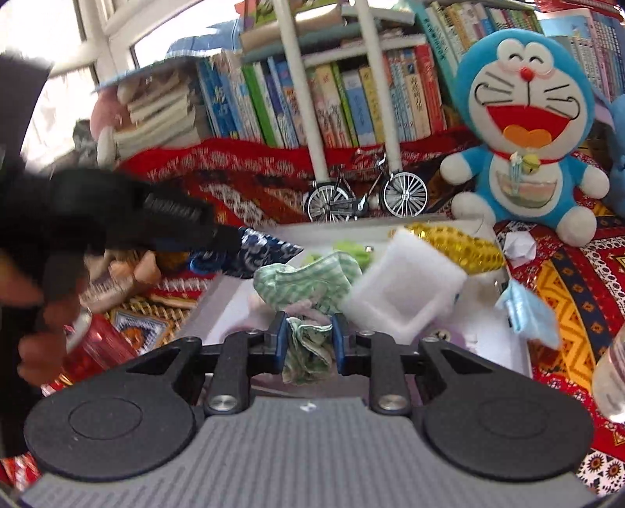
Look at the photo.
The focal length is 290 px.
The camera sees point (139, 78) at a depth of 37.0 cm.
Of point (500, 360) and point (205, 226), the more remote from the camera is point (500, 360).
Checking point (252, 250) against point (157, 29), the farther from the camera turns out to be point (157, 29).
Point (470, 232) lies at roughly 30.0 cm from the camera.
In camera coordinates, point (108, 315) has a depth of 35.4 cm.
